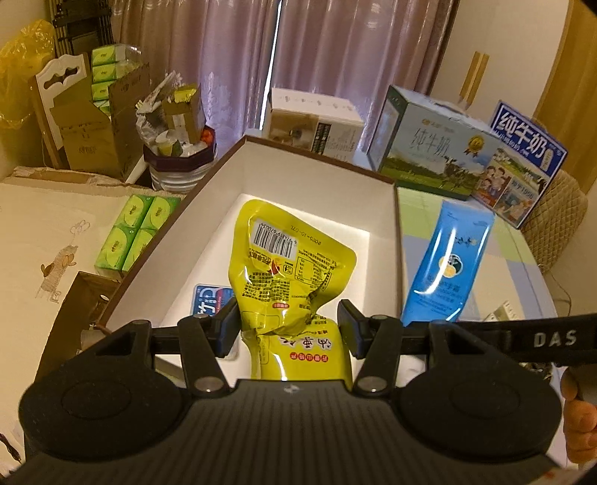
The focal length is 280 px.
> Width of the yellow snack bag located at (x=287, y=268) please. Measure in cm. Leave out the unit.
5.7
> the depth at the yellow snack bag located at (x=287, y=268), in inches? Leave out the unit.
5.7
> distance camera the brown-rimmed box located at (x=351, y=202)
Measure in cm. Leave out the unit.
43.0
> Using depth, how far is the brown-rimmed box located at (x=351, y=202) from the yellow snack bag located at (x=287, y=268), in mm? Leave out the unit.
308
